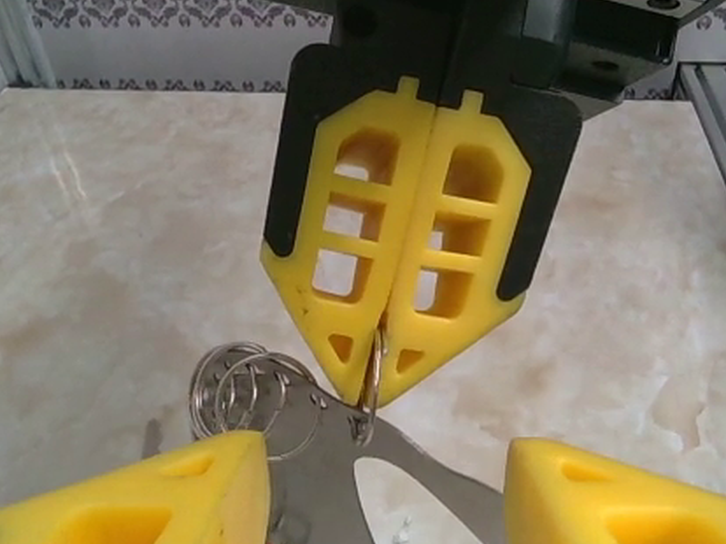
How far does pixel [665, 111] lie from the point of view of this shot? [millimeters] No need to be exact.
Approx. 604 mm.

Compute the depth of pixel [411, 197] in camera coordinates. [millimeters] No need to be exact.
Approx. 125 mm.

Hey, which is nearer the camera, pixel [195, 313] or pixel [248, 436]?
Pixel [248, 436].

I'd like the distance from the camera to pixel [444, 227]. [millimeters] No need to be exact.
Approx. 133 mm.

